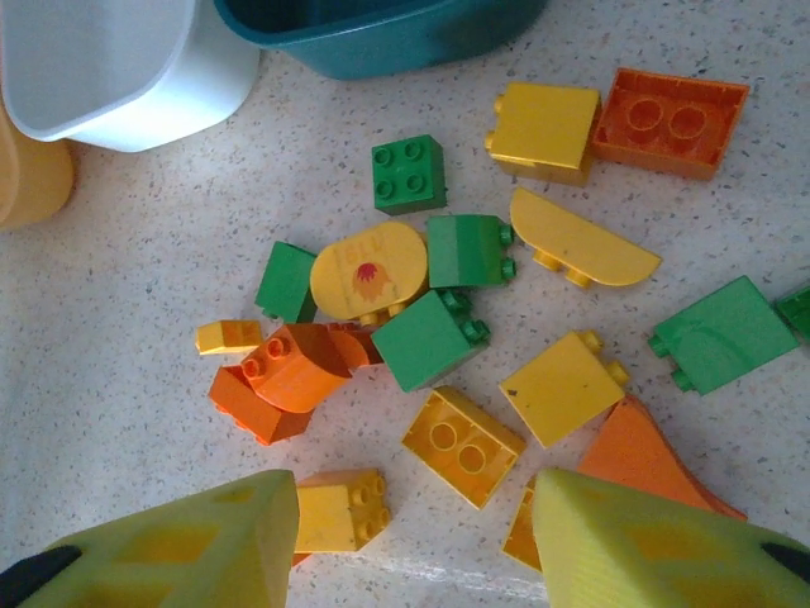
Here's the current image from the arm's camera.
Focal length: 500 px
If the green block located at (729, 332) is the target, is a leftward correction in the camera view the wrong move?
yes

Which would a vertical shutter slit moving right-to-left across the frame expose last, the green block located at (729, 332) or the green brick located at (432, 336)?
the green brick

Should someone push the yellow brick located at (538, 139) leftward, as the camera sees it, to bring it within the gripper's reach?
yes

